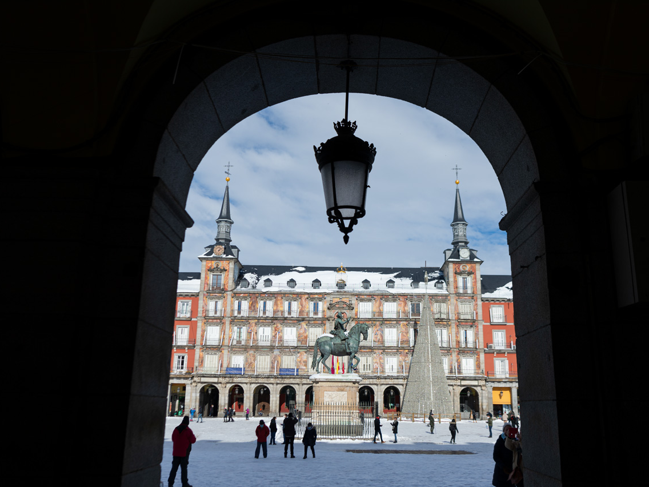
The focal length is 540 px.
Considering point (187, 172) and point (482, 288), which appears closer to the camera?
point (187, 172)

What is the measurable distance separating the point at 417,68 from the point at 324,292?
171ft

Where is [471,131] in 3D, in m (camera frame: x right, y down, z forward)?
(1.44, -1.10, 5.28)

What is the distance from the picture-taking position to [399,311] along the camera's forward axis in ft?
183

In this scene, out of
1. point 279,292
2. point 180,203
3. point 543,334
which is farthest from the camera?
point 279,292

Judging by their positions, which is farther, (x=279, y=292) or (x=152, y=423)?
(x=279, y=292)

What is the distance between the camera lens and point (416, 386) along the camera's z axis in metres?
35.4

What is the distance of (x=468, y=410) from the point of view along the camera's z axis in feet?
176

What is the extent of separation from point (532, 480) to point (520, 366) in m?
0.87

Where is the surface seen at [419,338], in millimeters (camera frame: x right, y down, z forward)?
(6327, 6290, 35928)

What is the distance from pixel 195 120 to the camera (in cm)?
464

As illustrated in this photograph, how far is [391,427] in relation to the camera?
31.0m

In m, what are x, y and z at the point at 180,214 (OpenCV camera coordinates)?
(-1.23, -0.25, 4.67)

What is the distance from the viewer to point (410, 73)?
15.9ft

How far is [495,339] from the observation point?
5611 centimetres

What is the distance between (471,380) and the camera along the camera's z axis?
176 ft

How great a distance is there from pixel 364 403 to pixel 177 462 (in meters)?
40.8

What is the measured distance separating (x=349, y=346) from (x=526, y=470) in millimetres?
18649

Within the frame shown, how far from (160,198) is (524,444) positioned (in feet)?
11.5

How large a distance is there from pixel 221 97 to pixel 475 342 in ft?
178

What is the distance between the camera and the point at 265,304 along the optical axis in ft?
185

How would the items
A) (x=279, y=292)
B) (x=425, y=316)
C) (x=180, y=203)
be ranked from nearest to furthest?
(x=180, y=203), (x=425, y=316), (x=279, y=292)

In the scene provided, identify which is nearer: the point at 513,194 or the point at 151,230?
the point at 151,230
